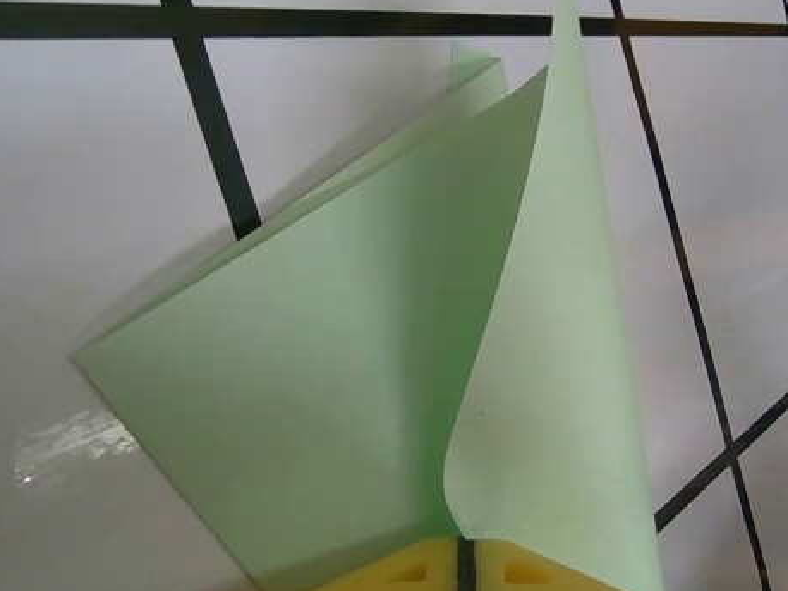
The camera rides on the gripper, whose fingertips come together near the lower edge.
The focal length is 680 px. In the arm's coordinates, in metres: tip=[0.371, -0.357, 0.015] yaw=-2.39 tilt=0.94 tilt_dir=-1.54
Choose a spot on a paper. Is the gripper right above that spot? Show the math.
Paper: at (340, 392)
Where the gripper would land: (434, 568)
Error right in the picture ≈ -0.018 m
Error up in the picture ≈ 0.023 m
Picture right, in the arm's axes = (cos(yaw), sin(yaw)) = (cos(-2.39), sin(-2.39)) = (-0.731, -0.683)
Picture up, in the arm's axes = (-sin(yaw), cos(yaw)) = (0.683, -0.731)
Move = error right × picture right + error up × picture up = -0.018 × (-0.731, -0.683) + 0.023 × (0.683, -0.731) = (0.029, -0.005) m
Target = tip + move = (0.371, -0.357) + (0.029, -0.005) = (0.400, -0.362) m
Distance to move = √(0.029² + (-0.005)²) = 0.029 m
Lined up (within 0.02 m)? 0.029 ≥ 0.02, so no
